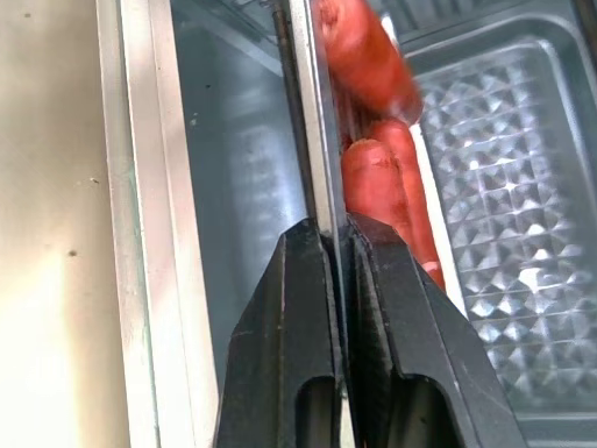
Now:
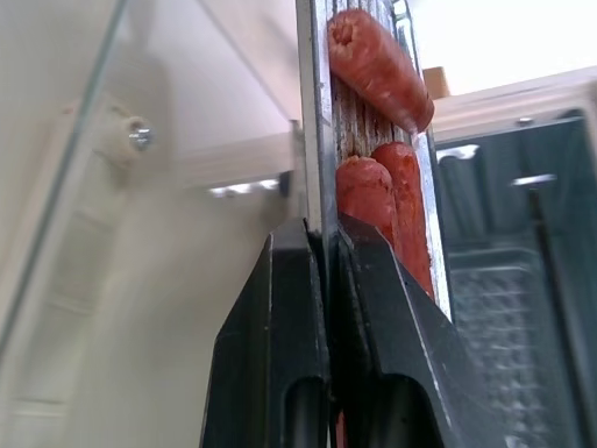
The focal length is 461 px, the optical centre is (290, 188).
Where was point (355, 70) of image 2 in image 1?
moved
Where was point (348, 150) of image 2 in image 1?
moved
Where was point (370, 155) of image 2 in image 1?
moved
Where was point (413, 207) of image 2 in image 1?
moved
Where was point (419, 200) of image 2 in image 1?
moved
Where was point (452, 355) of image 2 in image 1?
on the gripper
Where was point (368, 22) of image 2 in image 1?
moved
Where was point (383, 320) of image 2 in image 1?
on the gripper
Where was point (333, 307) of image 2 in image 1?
on the gripper
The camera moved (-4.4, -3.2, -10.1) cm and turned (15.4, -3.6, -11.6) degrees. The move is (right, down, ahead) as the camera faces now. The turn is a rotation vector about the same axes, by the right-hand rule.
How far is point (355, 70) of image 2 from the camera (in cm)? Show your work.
Same point in image 1: it moved, so can't triangulate
Depth by eye ≈ 11.3 cm
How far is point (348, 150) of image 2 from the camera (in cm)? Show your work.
Same point in image 1: it moved, so can't triangulate
Depth by eye ≈ 12.8 cm
